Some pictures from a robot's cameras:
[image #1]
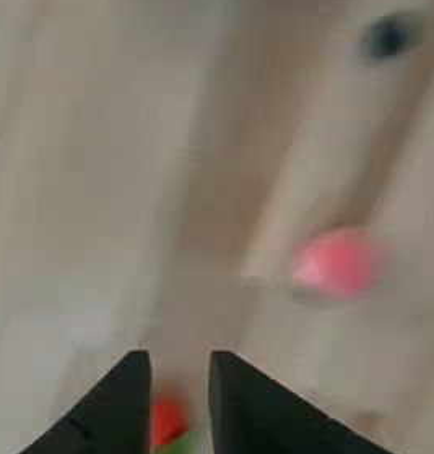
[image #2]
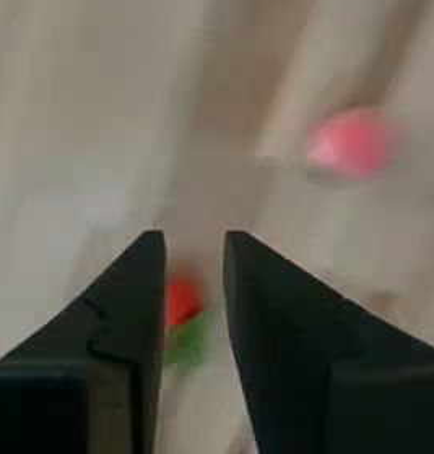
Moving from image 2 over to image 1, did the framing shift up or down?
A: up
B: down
A
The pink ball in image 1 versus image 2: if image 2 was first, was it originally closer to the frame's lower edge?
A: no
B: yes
A
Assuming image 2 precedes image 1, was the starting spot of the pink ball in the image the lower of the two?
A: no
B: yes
A
